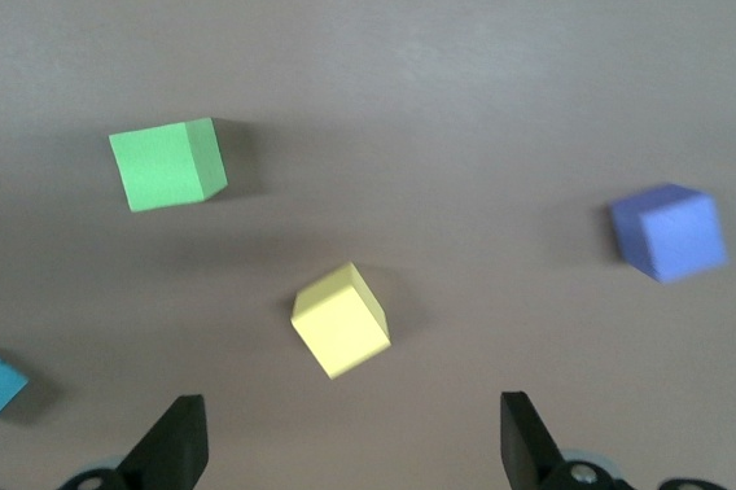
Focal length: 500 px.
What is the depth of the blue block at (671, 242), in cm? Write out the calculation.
Actual size ≈ 8.4 cm
Edge pixels: (657, 186), (681, 278)
Size in the image = sqrt((681 - 657)^2 + (278 - 186)^2) = 95 px
Distance from the camera = focal length * actual size / size in the image = 500 * 8.4 / 95 = 44.2 cm
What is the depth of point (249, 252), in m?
0.460
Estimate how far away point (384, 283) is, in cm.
47.2
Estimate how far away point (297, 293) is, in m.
0.471
